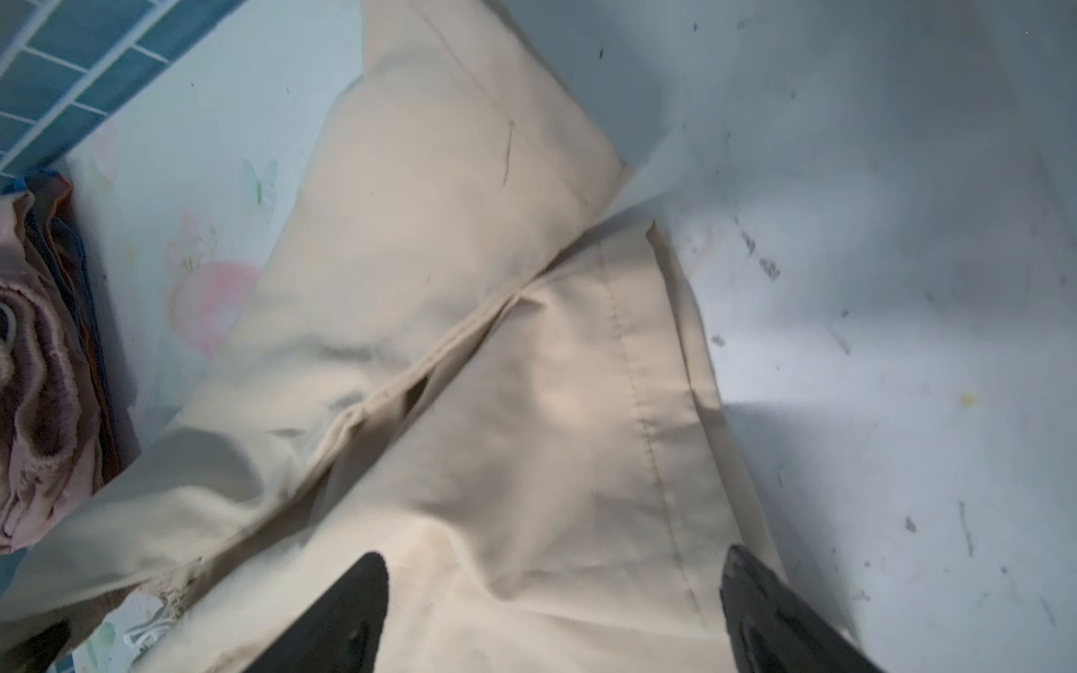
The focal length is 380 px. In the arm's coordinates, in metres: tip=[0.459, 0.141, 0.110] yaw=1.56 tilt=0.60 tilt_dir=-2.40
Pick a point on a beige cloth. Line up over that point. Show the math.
Beige cloth: pixel (558, 480)
Where the gripper would land: (618, 466)
Gap right in the image ≈ -0.024 m
Gap up in the image ≈ -0.006 m
Image right, in the arm's axes = (cos(yaw), sin(yaw)) = (cos(1.56), sin(1.56)) = (0.011, 1.000)
Image up, in the arm's axes = (-sin(yaw), cos(yaw)) = (-1.000, 0.011)
Move = gap right × image right + gap up × image up = -0.024 × (0.011, 1.000) + (-0.006) × (-1.000, 0.011) = (0.006, -0.024) m
New position = tip + move = (0.459, 0.141) + (0.006, -0.024) = (0.465, 0.117) m
Length of the move = √(0.006² + (-0.024)²) = 0.025 m
Lined up to begin with (within 0.02 m)? 0.025 ≥ 0.02, so no
